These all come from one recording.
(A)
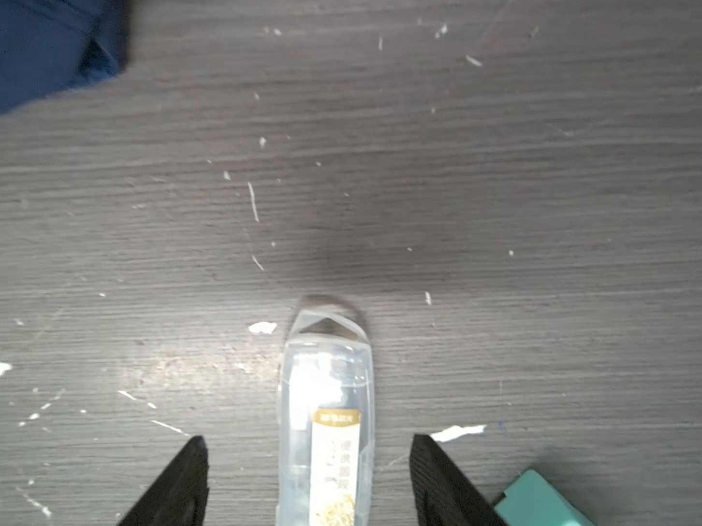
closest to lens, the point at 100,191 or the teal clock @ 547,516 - the point at 100,191
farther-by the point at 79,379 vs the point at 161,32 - 0.023 meters
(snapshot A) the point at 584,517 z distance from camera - 0.182 meters
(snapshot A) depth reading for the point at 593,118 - 0.150 meters
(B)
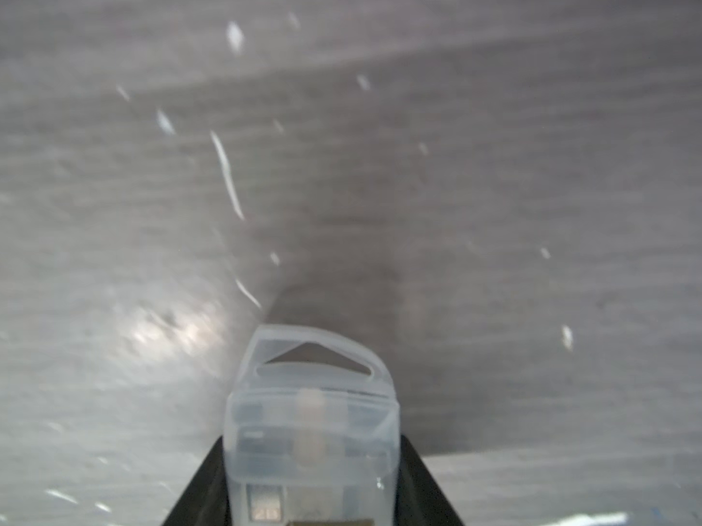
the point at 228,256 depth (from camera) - 0.072 meters
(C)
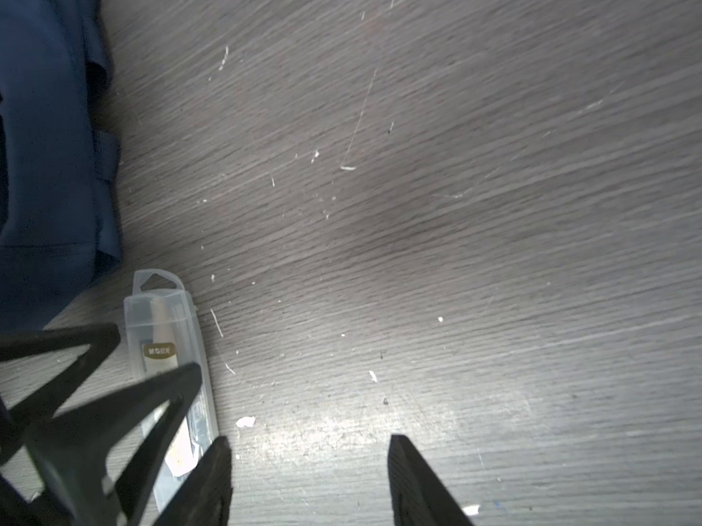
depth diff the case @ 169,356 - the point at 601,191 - 0.036 meters
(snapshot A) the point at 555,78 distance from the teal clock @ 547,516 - 0.182 meters
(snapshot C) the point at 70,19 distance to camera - 0.158 meters
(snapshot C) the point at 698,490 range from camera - 0.140 meters
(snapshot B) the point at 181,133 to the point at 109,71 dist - 0.016 meters
